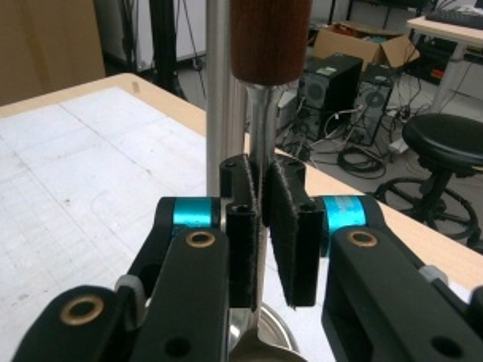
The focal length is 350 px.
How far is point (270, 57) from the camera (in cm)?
8.7
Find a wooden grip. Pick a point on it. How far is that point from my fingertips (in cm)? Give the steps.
Where the fingertips would meet: at (251, 191), depth ≈ 11.2 cm
Wooden grip: at (269, 16), depth ≈ 8.2 cm
Forward = object depth - fingertip depth = 8.2 - 11.2 = -3.0 cm
Right of the fingertips ≈ 0.2 cm
Down from the fingertips ≈ -4.3 cm
Straight-line distance = √(forward² + right² + down²) = √((-3.0)² + 0.2² + (-4.3)²) = 5.2 cm
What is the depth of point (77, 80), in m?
2.10
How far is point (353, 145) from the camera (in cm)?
190.5
